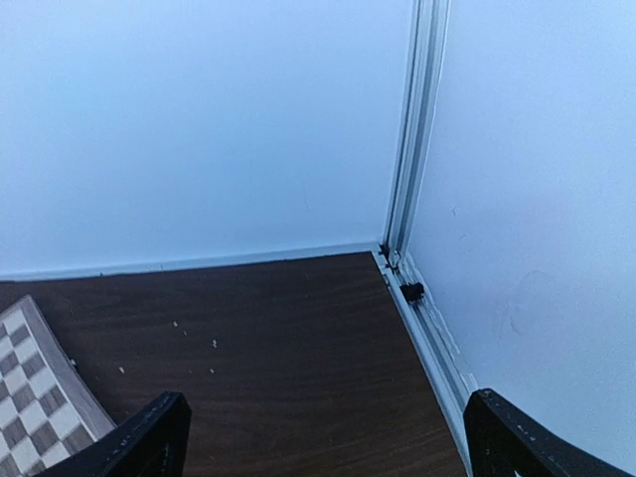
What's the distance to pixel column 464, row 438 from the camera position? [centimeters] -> 26.2 centimeters
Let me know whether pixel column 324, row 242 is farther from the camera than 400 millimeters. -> Yes
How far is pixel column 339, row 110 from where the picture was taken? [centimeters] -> 39.6 centimeters
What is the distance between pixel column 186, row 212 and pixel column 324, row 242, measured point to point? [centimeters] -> 20.6 centimeters
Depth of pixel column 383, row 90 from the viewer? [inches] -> 15.4 inches
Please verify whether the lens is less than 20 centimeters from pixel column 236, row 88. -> No
